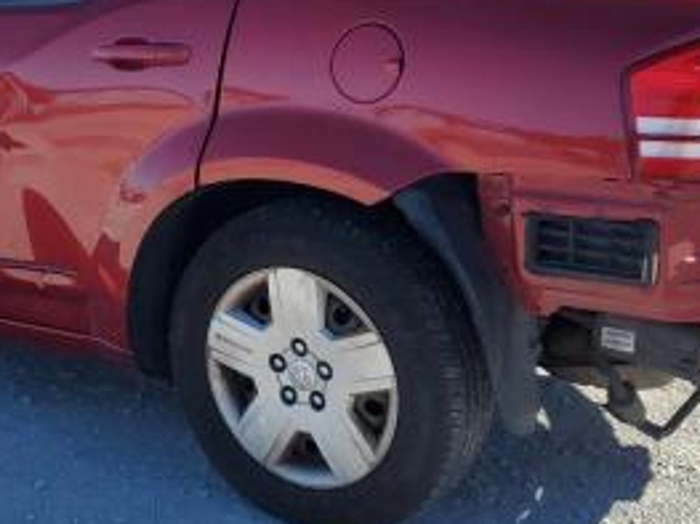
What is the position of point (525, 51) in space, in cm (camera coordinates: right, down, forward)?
(35, -42, 283)

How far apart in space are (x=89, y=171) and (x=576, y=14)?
128cm

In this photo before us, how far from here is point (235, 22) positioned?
316 centimetres

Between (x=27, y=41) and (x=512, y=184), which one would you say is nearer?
(x=512, y=184)

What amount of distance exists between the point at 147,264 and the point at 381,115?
78cm

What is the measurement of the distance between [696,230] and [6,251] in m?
1.79

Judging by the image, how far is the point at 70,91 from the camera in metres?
3.39

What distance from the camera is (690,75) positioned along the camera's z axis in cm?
273

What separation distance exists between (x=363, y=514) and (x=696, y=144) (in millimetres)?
1156

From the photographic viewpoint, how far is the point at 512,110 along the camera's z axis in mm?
2854

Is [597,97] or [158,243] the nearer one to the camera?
[597,97]

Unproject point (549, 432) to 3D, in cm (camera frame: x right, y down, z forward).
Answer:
(53, 46, 390)

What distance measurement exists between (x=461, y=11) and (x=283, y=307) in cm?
80

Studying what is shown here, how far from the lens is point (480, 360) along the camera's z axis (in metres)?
3.12

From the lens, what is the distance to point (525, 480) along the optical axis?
11.9ft

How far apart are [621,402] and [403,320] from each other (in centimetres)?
55

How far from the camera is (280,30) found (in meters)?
3.09

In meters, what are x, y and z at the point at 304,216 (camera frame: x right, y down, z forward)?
(-0.10, -0.10, 3.15)

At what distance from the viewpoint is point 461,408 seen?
311cm

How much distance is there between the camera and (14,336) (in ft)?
12.3
